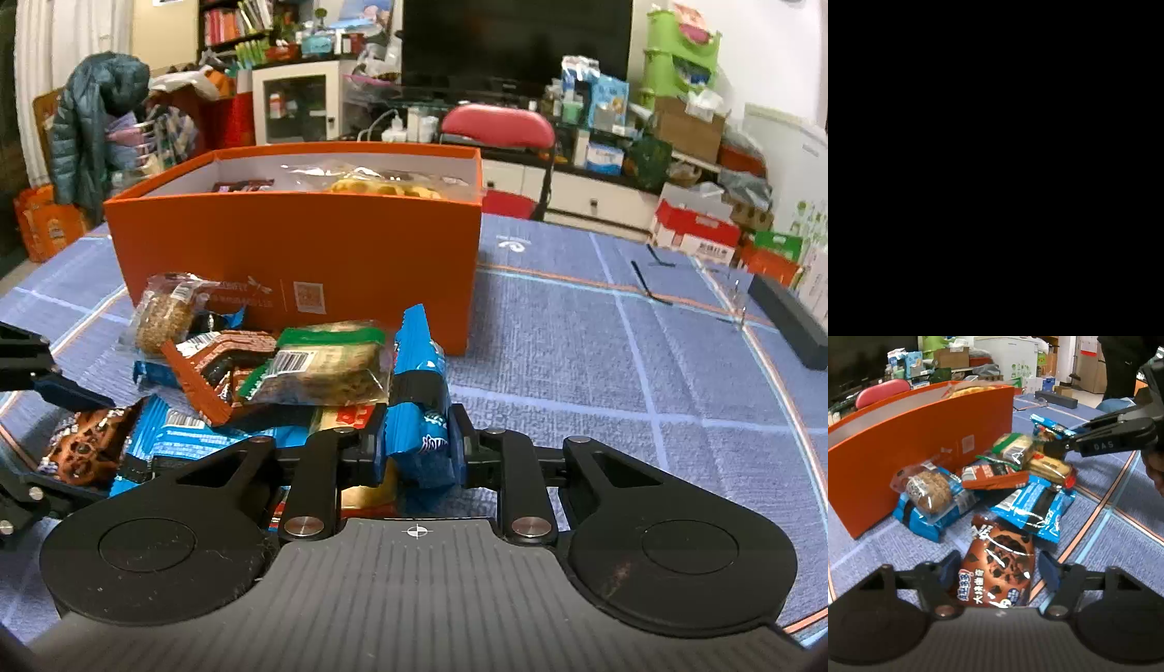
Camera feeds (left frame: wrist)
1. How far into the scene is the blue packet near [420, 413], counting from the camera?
Roughly 4.7 in.
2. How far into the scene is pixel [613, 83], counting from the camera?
Roughly 44.5 in.
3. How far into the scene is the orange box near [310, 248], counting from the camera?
Roughly 8.1 in.
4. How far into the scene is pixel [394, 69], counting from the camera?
Roughly 57.5 in.
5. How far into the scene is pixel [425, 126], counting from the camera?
Roughly 53.8 in.
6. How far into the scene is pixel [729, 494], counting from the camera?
Roughly 6.0 in.
